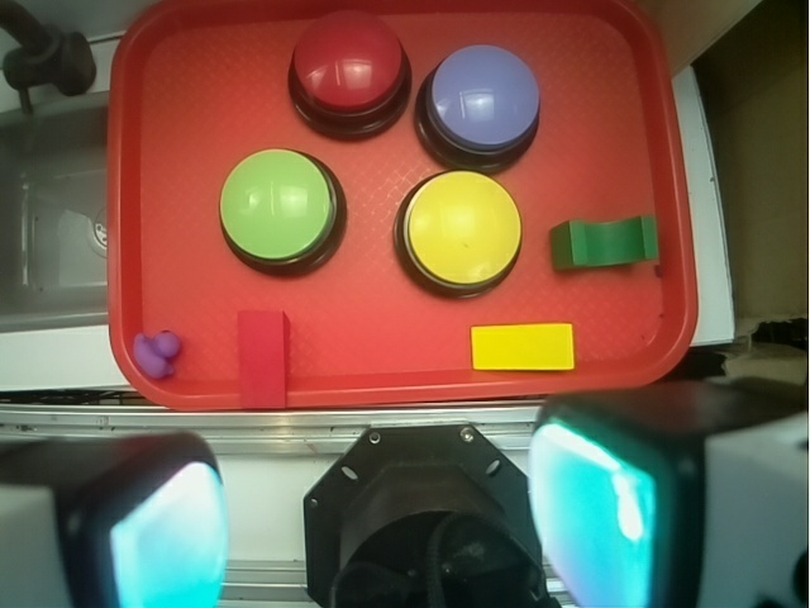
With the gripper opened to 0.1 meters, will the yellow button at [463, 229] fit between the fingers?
Yes.
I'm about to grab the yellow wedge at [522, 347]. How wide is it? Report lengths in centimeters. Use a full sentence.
From the image, the width of the yellow wedge at [522, 347] is estimated at 3.1 centimeters.
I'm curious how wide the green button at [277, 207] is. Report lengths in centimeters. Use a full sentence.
In reality, the green button at [277, 207] is 7.3 centimeters wide.
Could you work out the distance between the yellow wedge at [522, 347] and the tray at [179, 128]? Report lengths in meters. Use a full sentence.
A string stretched from the yellow wedge at [522, 347] to the tray at [179, 128] would measure 0.294 meters.
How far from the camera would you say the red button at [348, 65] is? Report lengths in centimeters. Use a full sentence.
Seen from the camera, the red button at [348, 65] lies at a depth of 26.6 centimeters.
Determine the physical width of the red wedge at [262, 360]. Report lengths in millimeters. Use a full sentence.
A grasp on the red wedge at [262, 360] requires a jaw opening of about 31 millimeters.
